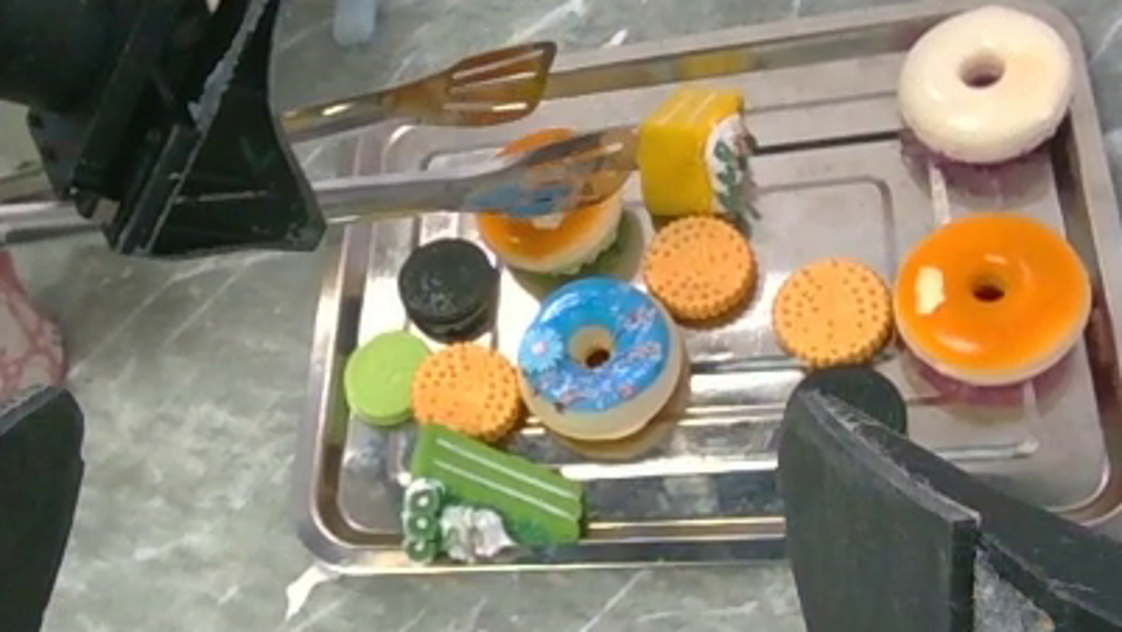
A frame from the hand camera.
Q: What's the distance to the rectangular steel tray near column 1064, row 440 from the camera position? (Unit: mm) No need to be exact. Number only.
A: 455
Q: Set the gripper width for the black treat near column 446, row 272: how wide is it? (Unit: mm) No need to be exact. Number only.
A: 44
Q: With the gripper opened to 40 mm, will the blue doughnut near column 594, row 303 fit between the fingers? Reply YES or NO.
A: NO.
